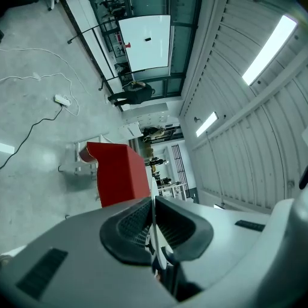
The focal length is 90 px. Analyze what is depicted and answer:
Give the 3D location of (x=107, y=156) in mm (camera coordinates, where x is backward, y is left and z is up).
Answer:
(-552, 307, -19)

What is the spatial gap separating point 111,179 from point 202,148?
2910mm

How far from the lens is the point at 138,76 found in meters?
1.967

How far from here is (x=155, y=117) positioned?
311.6 centimetres

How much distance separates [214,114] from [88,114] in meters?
2.285

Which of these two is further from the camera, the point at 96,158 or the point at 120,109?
the point at 120,109

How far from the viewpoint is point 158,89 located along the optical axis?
8.374 ft

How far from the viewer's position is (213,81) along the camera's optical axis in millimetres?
1515

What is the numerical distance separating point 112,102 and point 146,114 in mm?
1145

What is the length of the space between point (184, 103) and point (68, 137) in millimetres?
3441

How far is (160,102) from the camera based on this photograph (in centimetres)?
285.9

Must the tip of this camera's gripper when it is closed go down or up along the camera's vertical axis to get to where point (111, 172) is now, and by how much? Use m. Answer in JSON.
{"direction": "down", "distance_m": 0.072}

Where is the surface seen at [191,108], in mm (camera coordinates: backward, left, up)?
(-2871, -1343, 1607)

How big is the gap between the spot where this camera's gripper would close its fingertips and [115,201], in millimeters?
528

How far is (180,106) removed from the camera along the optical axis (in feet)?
10.243

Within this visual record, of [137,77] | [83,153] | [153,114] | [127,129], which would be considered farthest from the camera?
[153,114]

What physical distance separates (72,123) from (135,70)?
159.5cm

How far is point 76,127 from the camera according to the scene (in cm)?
89.4

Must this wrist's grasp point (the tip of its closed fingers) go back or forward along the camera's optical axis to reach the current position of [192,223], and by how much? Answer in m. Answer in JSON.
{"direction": "back", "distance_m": 0.057}

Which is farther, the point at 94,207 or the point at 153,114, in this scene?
the point at 153,114

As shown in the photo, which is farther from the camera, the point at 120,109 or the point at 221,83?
the point at 120,109

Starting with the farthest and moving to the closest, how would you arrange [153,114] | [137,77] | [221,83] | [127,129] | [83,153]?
[153,114] > [137,77] > [221,83] > [127,129] > [83,153]

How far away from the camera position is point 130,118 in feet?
9.397

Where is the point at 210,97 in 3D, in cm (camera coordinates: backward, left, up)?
(-184.1, -143.0, 142.5)

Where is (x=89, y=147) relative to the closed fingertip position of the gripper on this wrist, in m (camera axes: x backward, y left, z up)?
(-0.402, 0.428, 0.091)

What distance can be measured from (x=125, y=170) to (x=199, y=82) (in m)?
2.955

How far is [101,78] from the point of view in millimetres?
1535
